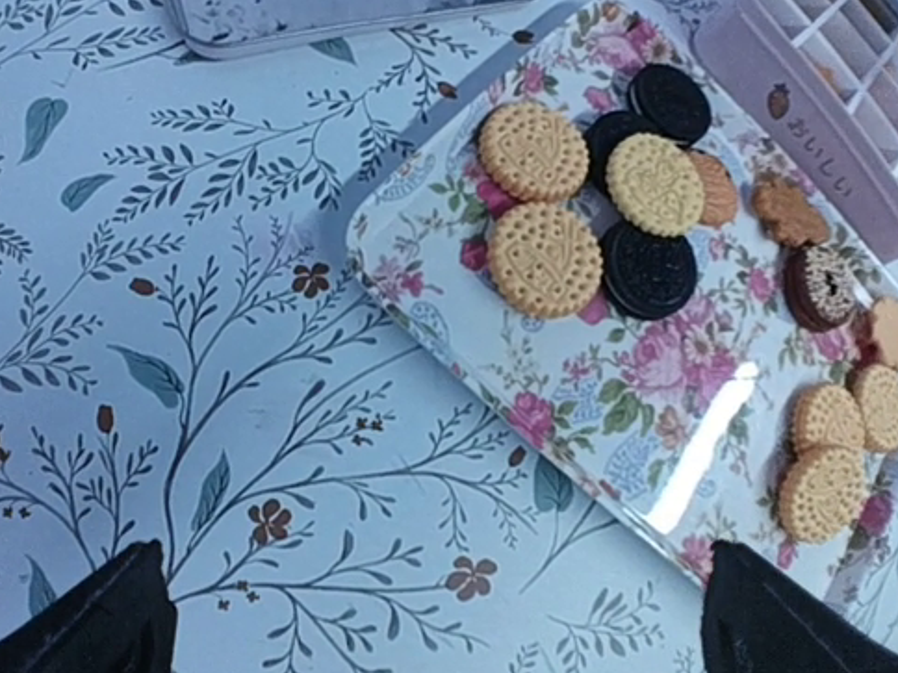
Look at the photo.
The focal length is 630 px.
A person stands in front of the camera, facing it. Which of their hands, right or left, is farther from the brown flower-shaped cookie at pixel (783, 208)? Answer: right
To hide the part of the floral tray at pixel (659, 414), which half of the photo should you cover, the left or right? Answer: right
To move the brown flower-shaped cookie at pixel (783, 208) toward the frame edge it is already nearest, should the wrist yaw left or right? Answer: left
